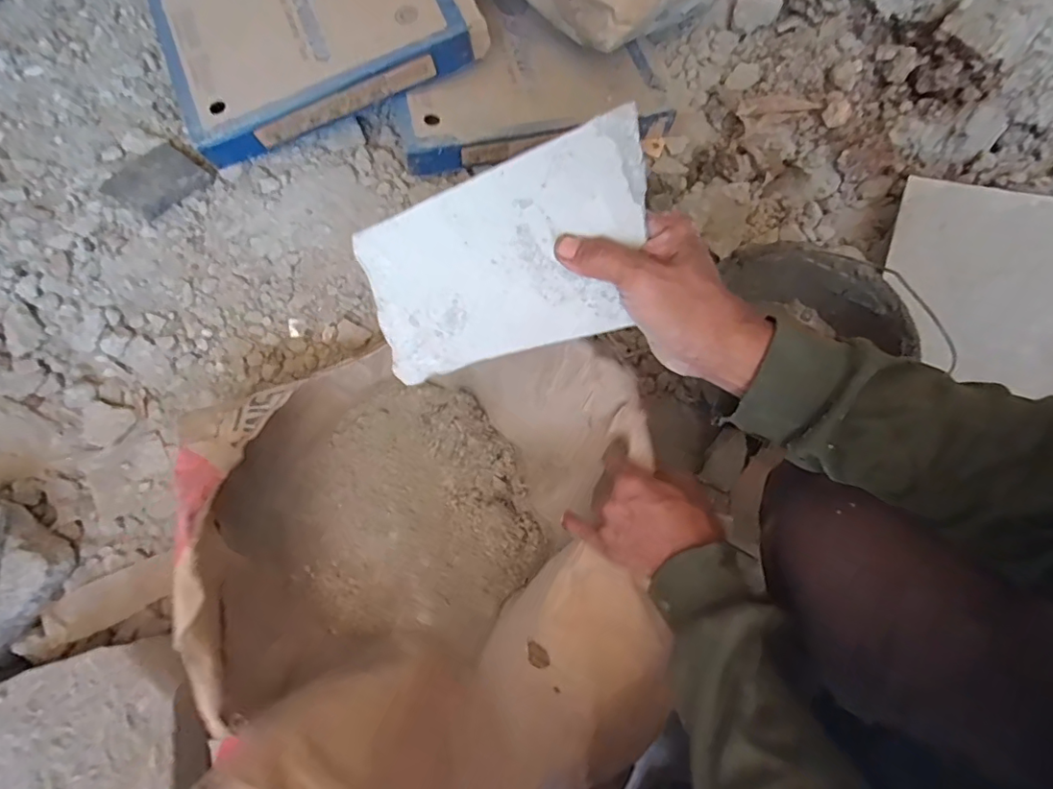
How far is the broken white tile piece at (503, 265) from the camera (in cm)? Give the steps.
Edges: (354, 255), (644, 157)
Real span: about 21.2 cm
Apparent span = sqrt((644 - 354)^2 + (255 - 157)^2) = 306 px
Focal length: about 540 px
Distance from the camera = focal length * real span / apparent span = 540 * 21.2 / 306 = 37.4 cm
